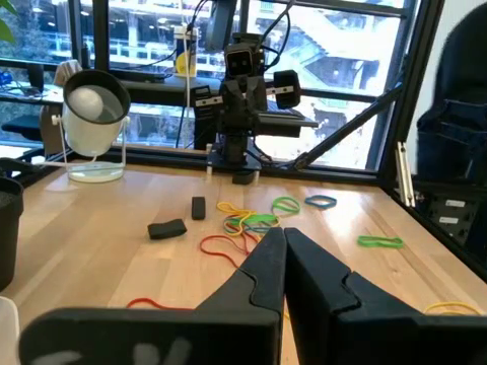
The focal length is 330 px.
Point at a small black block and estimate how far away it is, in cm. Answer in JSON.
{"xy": [166, 229], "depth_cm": 46.4}
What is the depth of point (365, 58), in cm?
330.9
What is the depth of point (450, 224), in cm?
79.5
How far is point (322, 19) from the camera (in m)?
3.154
